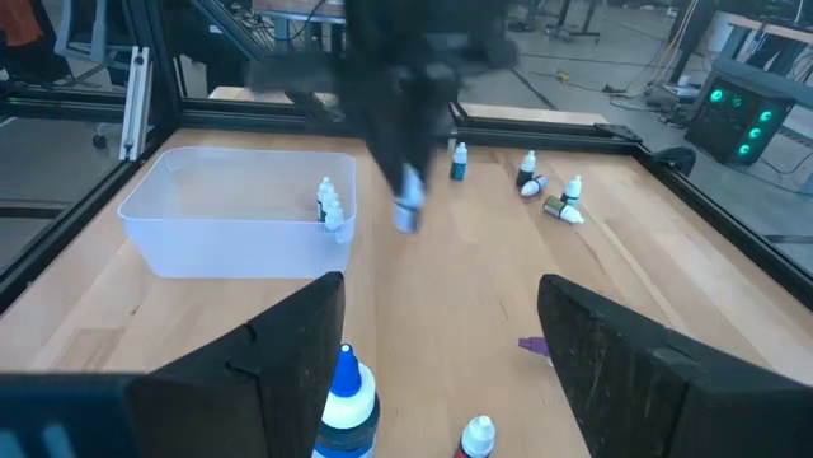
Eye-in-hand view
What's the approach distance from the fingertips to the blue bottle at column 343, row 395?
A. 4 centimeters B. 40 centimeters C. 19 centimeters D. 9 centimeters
A
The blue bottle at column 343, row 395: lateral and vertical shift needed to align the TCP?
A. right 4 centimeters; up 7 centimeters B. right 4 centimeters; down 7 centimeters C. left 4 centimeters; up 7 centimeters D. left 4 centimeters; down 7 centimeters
D
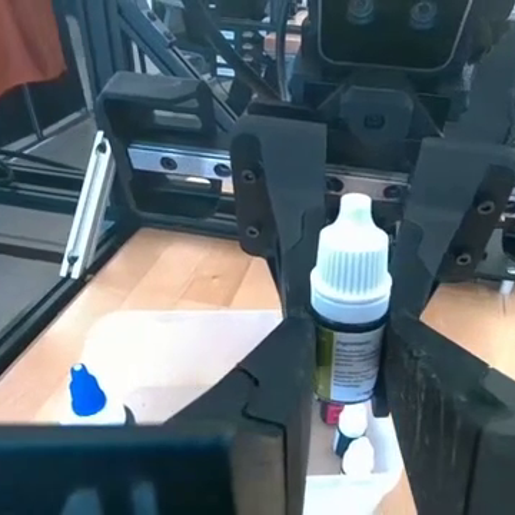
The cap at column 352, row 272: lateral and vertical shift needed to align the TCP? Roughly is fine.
left 0 centimeters; up 2 centimeters
